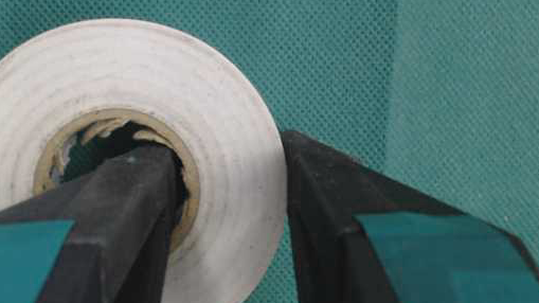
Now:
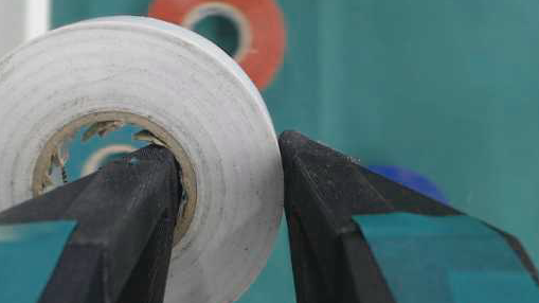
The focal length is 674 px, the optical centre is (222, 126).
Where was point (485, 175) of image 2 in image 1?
out of view
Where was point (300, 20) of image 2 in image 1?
out of view
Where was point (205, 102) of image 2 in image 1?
moved
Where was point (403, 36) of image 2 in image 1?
out of view
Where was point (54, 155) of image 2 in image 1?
moved
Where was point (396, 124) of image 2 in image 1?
out of view
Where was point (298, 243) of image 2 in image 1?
on the gripper
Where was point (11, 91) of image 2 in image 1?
moved
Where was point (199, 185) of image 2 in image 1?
moved
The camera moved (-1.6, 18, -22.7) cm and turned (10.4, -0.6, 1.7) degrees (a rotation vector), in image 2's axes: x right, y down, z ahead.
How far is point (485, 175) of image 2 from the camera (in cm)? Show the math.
Match in image 1: out of view, so can't triangulate
Estimated depth ≈ 37.9 cm
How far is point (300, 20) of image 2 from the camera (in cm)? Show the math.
Match in image 1: out of view, so can't triangulate
Estimated depth ≈ 38.0 cm
